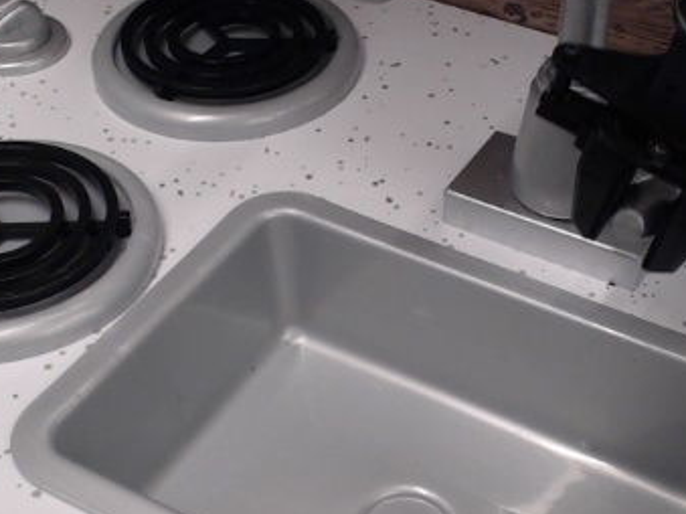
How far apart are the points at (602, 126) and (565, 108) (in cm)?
1.6
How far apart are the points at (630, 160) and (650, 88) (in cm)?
2.6
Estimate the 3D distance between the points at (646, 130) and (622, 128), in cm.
1.2
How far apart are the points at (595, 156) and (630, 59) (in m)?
0.035
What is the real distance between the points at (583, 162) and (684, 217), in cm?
4.0
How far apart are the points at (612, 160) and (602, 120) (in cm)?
1.5
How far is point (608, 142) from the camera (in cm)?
42.6
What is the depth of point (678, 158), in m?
0.429
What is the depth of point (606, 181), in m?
0.437
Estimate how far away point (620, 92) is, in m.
0.418
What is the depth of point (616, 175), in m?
0.433
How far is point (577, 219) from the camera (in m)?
0.460
